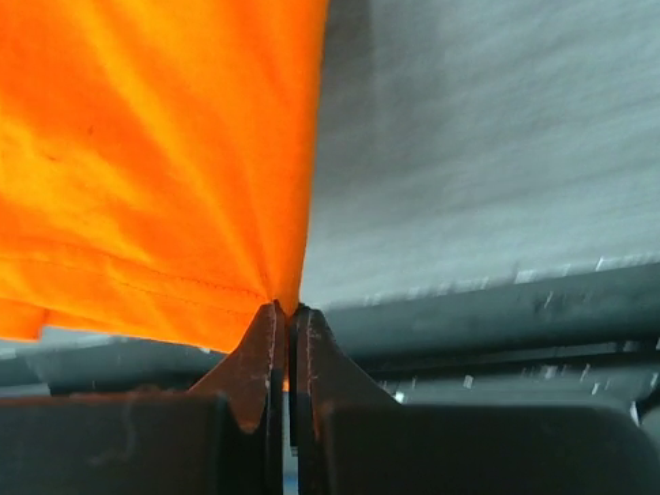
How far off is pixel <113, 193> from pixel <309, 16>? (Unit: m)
0.080 m
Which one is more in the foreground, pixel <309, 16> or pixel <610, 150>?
pixel <309, 16>
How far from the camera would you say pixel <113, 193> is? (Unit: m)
0.164 m
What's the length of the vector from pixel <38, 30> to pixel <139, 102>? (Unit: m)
0.040 m
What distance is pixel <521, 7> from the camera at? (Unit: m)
0.152 m
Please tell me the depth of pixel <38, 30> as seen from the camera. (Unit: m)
0.158 m
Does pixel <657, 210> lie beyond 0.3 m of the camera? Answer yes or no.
no
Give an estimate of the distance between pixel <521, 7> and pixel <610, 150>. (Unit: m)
0.050 m
